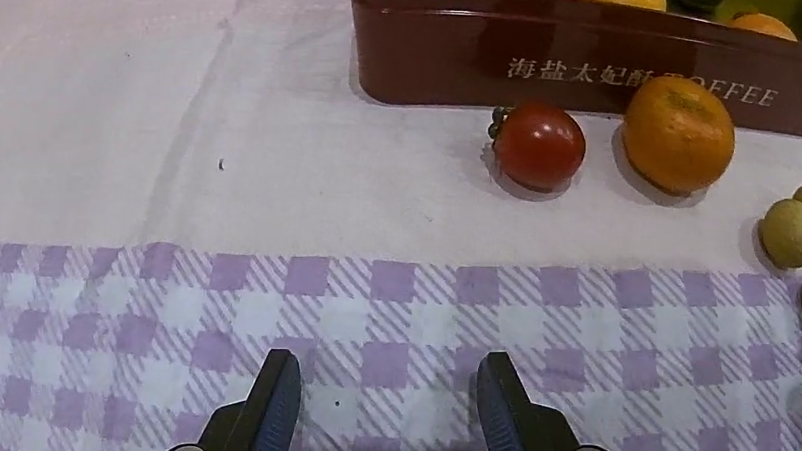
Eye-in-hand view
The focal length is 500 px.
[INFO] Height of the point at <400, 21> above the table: 3.8 cm
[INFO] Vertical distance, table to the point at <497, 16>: 4.1 cm
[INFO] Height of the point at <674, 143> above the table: 2.4 cm
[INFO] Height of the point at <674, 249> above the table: 0.0 cm
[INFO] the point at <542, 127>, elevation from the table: 2.2 cm
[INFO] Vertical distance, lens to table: 13.6 cm
